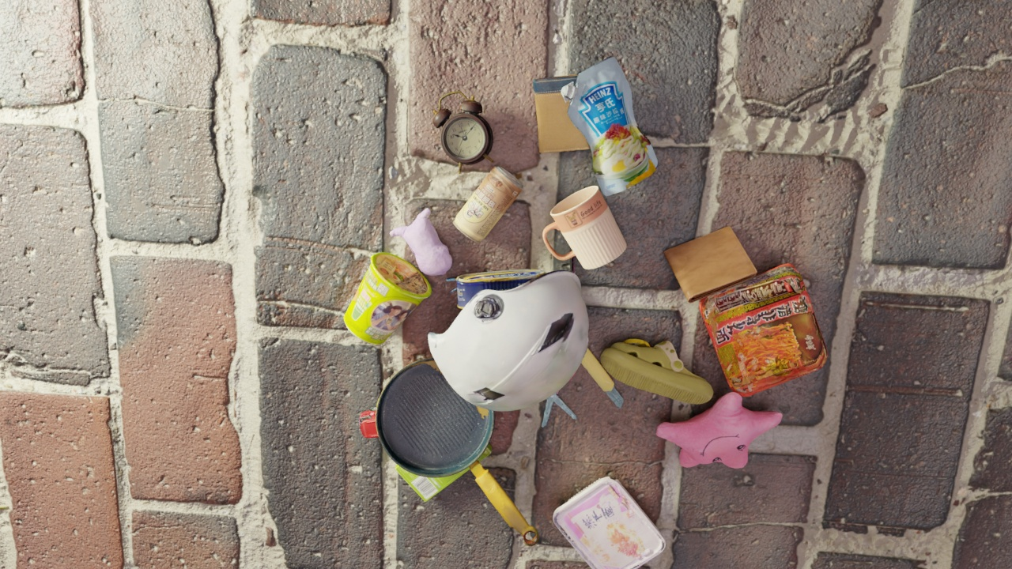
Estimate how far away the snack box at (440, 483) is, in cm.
127.7
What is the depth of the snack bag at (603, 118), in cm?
111.0
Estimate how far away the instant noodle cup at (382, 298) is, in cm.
117.9
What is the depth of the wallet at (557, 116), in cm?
112.8
